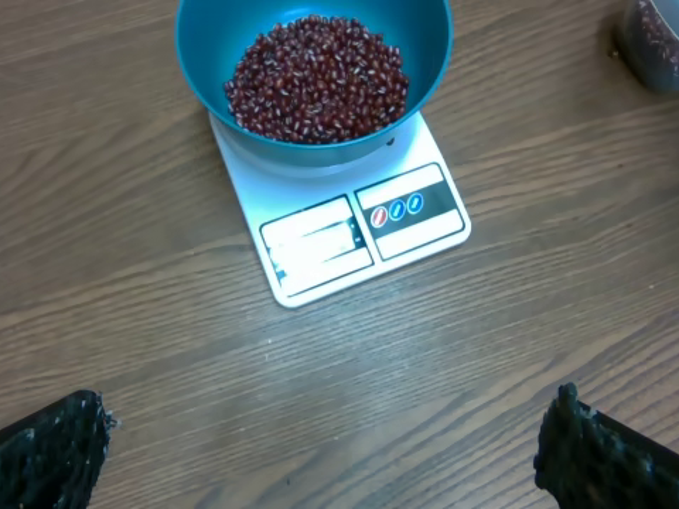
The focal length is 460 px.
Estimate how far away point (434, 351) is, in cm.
32.7
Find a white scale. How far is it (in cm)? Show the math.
Pixel: (350, 219)
Endpoints: (244, 216), (434, 142)
Size in the image = sqrt((434 - 244)^2 + (216 - 142)^2) = 204 px
True size: about 15.1 cm
Distance from the camera = focal length * true size / size in the image = 460 * 15.1 / 204 = 34.0 cm
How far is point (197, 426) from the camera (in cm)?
31.0
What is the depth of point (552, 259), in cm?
34.7
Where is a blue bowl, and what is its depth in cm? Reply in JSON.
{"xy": [221, 26], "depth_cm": 31.2}
